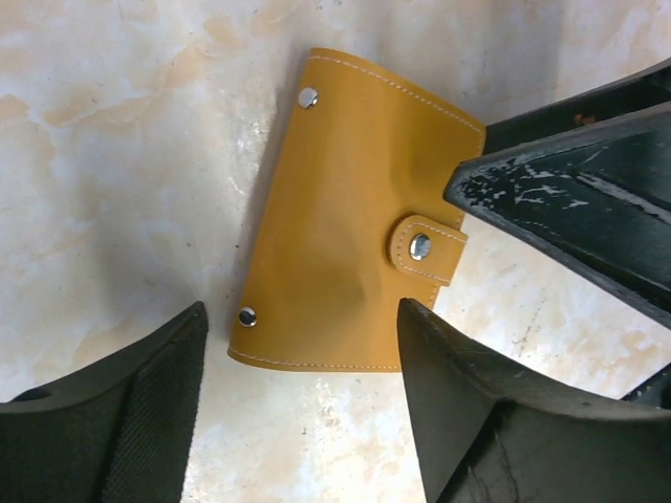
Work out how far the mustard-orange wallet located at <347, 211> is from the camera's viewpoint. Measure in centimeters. 15.2 centimeters
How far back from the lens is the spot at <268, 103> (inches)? 5.7 inches
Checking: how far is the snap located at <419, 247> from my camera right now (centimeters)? 16.7 centimeters
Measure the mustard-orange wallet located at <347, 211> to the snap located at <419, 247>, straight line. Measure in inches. 1.3 inches
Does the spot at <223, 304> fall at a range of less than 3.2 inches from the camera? No
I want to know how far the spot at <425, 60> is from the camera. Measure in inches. 6.8 inches
